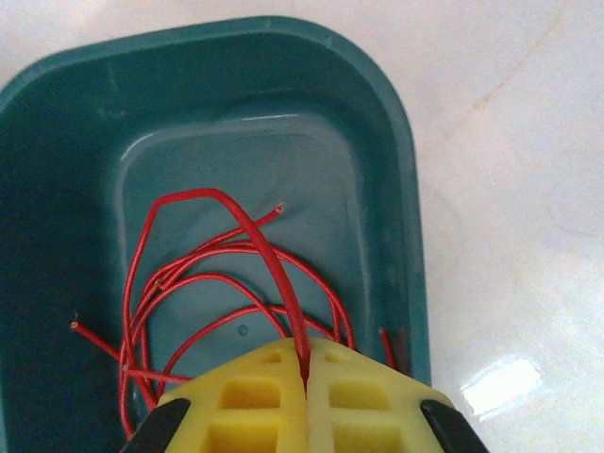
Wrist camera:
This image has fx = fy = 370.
Query: Checking: how far is the point at 439,128 from my camera right now?
Result: 17.2cm from the camera.
Query: Checking: how far is the point at 257,108 from my camera right now?
Result: 17.4cm from the camera.
Query: Checking: how far is the point at 166,186 from my camera right now?
Result: 19.2cm from the camera.
Query: Checking: how far is the point at 250,412 from my camera right now?
Result: 6.1cm from the camera.
